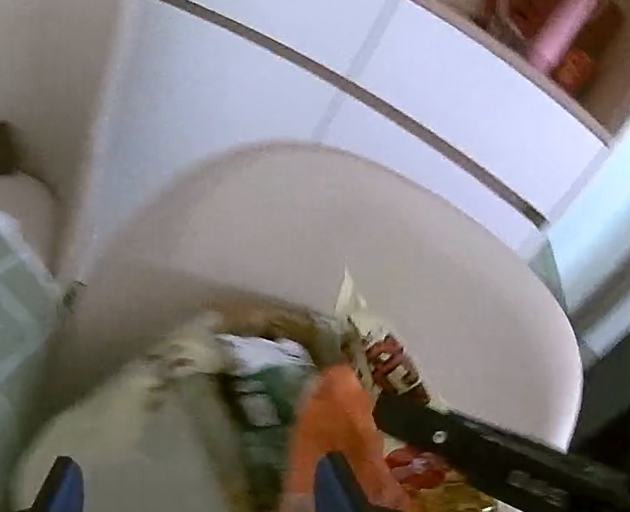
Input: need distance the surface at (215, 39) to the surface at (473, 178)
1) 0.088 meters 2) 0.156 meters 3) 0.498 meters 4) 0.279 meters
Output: 3
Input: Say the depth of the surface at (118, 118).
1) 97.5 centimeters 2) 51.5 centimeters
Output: 1
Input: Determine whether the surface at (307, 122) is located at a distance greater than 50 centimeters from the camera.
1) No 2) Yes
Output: 2
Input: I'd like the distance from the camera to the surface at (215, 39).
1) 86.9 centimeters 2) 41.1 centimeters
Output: 1
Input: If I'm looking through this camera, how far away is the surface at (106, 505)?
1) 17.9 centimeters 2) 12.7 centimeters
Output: 1
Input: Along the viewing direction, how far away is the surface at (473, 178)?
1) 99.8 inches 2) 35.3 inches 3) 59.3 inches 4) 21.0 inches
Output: 2
